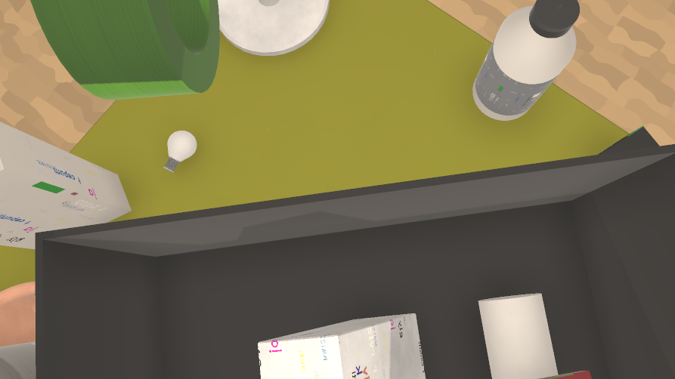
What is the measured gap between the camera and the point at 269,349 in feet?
1.06

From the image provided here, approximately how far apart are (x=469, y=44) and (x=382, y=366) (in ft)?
1.06

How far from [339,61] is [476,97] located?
13.9 centimetres

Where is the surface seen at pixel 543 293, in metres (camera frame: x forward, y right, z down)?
(0.450, 0.182, 0.092)

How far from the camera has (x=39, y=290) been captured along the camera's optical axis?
312 mm

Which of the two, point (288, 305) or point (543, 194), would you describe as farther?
point (288, 305)

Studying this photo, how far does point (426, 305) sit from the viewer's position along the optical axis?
455 millimetres

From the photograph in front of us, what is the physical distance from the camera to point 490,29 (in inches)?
55.72

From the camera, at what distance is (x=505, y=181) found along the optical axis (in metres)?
0.32

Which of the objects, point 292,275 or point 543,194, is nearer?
point 543,194

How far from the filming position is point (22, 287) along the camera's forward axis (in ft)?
1.32

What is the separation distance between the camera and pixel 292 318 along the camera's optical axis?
46.1cm

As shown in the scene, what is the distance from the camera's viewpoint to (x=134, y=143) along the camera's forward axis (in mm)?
509

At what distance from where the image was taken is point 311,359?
0.31 metres

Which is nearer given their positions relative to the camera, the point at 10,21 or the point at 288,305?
the point at 288,305

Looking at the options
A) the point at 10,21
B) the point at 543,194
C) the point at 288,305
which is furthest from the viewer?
the point at 10,21

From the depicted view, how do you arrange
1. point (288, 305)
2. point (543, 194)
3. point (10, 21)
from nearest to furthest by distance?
point (543, 194)
point (288, 305)
point (10, 21)

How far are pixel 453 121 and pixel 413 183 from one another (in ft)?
0.67

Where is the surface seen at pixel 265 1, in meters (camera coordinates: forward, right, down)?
(0.504, -0.071, -0.186)

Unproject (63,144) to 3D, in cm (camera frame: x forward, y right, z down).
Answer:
(144.0, -77.8, -12.8)

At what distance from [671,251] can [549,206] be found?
0.480 feet

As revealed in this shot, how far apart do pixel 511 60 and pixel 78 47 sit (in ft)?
0.97

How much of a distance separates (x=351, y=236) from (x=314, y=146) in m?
0.10
